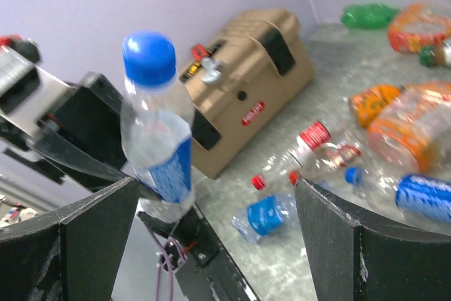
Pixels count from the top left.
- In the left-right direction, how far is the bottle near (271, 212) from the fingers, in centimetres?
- right 9 cm
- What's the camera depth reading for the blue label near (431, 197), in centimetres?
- 36 cm
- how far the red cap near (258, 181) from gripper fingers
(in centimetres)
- 44 cm
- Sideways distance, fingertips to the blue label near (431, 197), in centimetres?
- right 28 cm
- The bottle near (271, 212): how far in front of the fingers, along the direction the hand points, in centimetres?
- 16 cm
